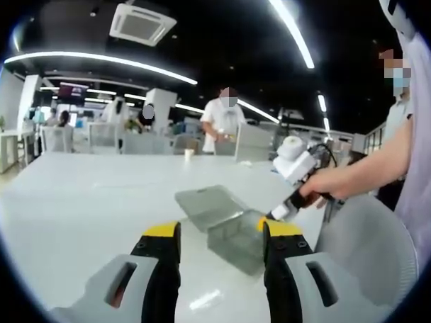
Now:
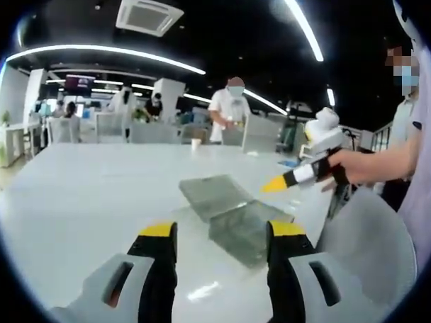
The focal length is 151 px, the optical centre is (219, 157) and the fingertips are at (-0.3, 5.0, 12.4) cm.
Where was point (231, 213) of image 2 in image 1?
[228, 223]
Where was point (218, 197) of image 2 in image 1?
[214, 208]
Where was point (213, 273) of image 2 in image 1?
[213, 281]
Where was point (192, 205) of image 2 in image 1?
[189, 216]
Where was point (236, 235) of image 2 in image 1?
[234, 244]
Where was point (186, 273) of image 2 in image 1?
[186, 282]
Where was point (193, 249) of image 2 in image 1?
[192, 259]
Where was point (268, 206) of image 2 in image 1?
[264, 215]
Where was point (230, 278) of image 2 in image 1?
[230, 286]
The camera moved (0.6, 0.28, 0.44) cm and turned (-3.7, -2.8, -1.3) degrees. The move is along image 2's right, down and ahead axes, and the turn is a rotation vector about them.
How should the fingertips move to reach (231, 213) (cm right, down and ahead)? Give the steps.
In image 1: (228, 223)
Lens distortion: small
Corrected for the turn = (228, 223) rotated by (3.7, 2.8, 1.3) degrees = (234, 212)
Parallax in x = 234 - 231 = 3 px, too small to triangulate
Depth ≈ 30.7 cm
Right of the camera ≈ 2.6 cm
Down from the camera ≈ 11.9 cm
From the fingertips = (right, down, depth) - fingertips = (2.6, 11.9, 30.7) - (-0.3, 5.0, 12.4) = (2.9, 6.9, 18.3) cm
If I closed now, would that point be between the fingertips? no
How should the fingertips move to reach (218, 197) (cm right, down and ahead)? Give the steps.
In image 1: (214, 208)
Lens distortion: small
Corrected for the turn = (214, 208) rotated by (3.7, 2.8, 1.3) degrees = (220, 197)
Parallax in x = 220 - 218 = 2 px, too small to triangulate
Depth ≈ 35.7 cm
Right of the camera ≈ -0.1 cm
Down from the camera ≈ 9.6 cm
From the fingertips = (right, down, depth) - fingertips = (-0.1, 9.6, 35.7) - (-0.3, 5.0, 12.4) = (0.2, 4.6, 23.3) cm
If I closed now, would that point be between the fingertips? no
